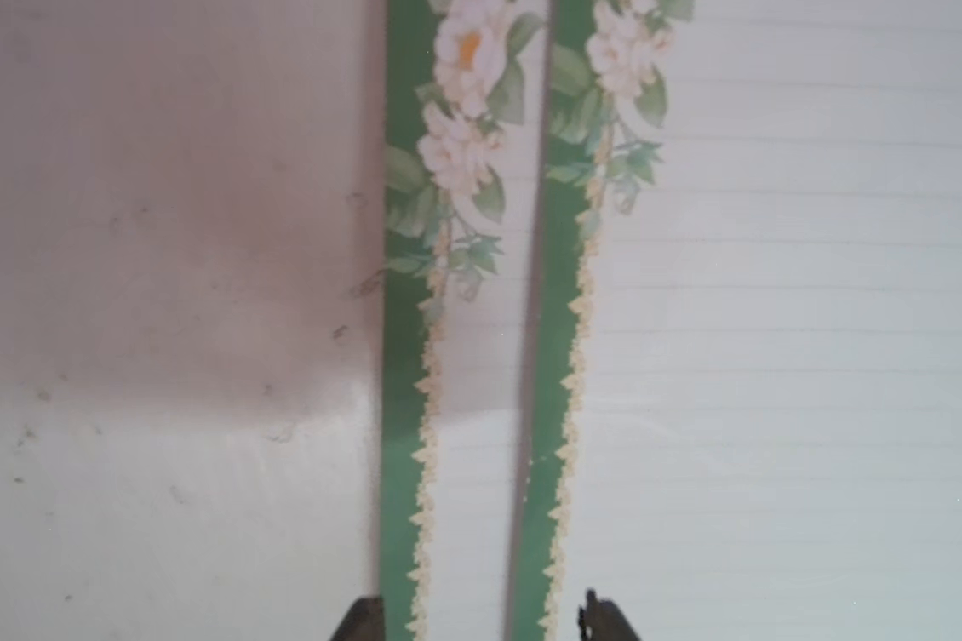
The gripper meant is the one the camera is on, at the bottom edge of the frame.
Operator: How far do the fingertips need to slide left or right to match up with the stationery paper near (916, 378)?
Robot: right: 10.0 centimeters
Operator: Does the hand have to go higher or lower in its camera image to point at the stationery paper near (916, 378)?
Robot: up
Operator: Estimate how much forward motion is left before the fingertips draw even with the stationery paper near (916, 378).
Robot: 4.8 centimeters
